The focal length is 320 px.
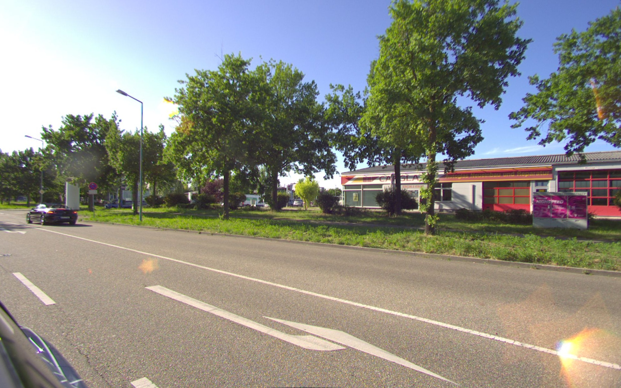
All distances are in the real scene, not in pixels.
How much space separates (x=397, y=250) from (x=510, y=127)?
12.0 meters

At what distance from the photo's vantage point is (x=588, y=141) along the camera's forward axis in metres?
17.7

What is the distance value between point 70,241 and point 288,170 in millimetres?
17339

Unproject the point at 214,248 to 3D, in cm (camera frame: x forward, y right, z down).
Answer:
(1105, -314, 186)

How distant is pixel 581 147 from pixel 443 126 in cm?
1285

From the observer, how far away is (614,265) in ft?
24.5

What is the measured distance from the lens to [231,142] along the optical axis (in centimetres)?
1633

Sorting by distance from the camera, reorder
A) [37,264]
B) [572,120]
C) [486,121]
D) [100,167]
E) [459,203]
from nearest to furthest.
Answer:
[37,264]
[486,121]
[572,120]
[459,203]
[100,167]

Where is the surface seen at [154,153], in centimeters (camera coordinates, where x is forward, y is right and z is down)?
(2804, -1314, -336)

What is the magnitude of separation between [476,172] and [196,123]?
23.9 m

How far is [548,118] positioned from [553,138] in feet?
4.86

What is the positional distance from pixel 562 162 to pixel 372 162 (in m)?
14.7

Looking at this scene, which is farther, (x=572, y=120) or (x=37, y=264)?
(x=572, y=120)

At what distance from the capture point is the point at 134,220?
23850mm

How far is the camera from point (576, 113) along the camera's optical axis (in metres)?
14.7

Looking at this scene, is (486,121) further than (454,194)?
No

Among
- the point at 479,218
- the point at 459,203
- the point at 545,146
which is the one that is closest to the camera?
the point at 545,146

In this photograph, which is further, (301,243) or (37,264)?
(301,243)

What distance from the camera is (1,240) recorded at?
493 inches

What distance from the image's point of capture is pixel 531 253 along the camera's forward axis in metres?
8.39

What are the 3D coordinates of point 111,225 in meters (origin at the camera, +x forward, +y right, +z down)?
(22.46, -13.52, 2.19)

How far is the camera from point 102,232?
16.9m

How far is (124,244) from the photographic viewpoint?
11797 millimetres
